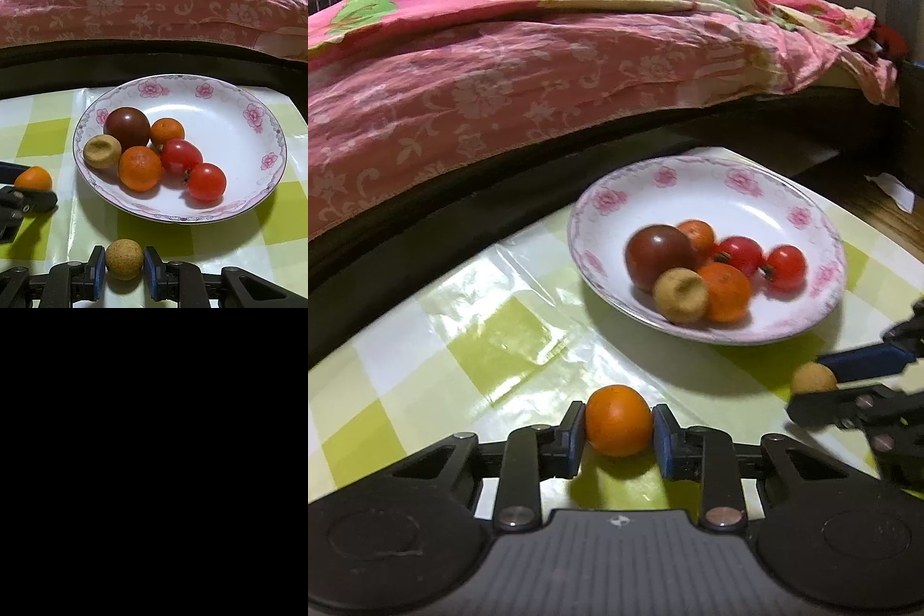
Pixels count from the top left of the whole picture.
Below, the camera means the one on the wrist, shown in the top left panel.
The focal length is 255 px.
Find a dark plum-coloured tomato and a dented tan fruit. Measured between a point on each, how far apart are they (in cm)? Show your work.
Dark plum-coloured tomato: at (126, 127), depth ≈ 20.1 cm
Dented tan fruit: at (101, 151), depth ≈ 18.7 cm
Difference in the image plane ≈ 2.8 cm
Depth difference = 20.1 - 18.7 = 1.4 cm
Total distance = √(difference in the image plane² + depth difference²) = √(2.8² + 1.4²) = 3.1 cm
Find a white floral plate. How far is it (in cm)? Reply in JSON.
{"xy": [244, 114], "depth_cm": 22.5}
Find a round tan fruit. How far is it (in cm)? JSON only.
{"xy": [123, 258], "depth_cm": 13.5}
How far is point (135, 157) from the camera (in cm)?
18.7
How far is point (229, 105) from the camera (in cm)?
23.8
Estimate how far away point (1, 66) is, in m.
0.29
